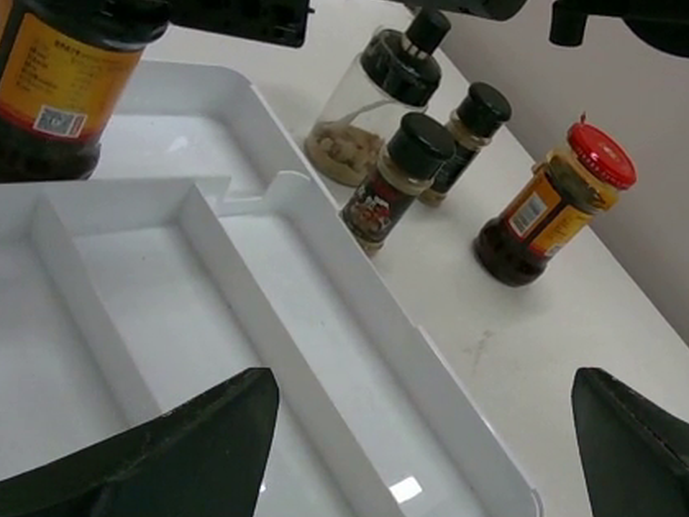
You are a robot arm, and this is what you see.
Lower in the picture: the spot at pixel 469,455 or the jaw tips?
the spot at pixel 469,455
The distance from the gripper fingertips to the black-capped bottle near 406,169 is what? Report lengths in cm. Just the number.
28.3
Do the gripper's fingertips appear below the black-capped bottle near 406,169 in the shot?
yes
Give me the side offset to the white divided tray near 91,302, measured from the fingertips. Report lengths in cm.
left: 15.6
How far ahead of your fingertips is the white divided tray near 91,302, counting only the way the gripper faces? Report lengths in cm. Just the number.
10.6
